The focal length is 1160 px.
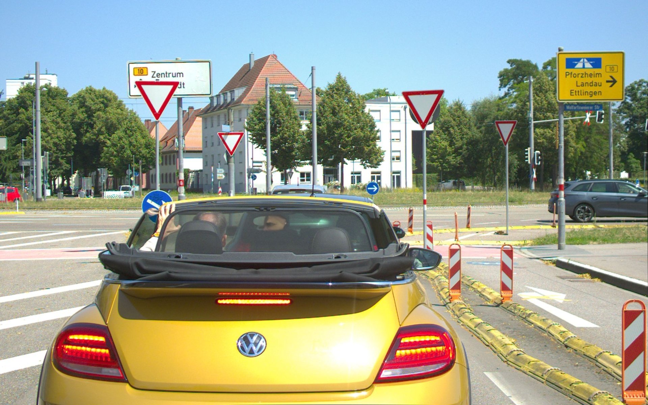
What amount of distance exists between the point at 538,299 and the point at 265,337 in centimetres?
1152

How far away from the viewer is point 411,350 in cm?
462

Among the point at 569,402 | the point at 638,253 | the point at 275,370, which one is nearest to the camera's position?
the point at 275,370

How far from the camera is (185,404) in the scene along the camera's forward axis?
170 inches

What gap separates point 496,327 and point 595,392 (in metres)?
3.71

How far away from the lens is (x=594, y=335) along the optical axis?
11.9 m

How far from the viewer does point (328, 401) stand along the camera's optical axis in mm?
4325

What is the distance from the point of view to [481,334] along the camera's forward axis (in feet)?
38.5

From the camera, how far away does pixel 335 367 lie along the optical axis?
4394mm

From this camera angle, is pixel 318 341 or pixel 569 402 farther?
pixel 569 402

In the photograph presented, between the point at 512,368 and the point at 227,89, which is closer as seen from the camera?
the point at 512,368

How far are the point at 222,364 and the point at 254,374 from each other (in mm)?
146

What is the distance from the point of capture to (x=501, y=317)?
13.5 meters

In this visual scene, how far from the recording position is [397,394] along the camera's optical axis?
4484mm

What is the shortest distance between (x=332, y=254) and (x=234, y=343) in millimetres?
1339

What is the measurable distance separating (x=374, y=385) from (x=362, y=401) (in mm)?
73

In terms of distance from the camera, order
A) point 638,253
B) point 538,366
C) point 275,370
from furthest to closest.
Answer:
point 638,253, point 538,366, point 275,370

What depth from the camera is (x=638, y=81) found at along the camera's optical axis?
25.3m

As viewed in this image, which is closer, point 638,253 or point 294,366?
point 294,366

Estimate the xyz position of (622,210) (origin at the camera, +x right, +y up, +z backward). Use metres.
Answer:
(10.11, -0.40, -38.85)

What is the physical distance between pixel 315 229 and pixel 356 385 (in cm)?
148

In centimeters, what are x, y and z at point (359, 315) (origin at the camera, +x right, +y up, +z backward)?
(15, -46, -460)

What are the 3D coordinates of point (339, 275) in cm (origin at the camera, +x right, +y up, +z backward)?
(7, -32, -477)
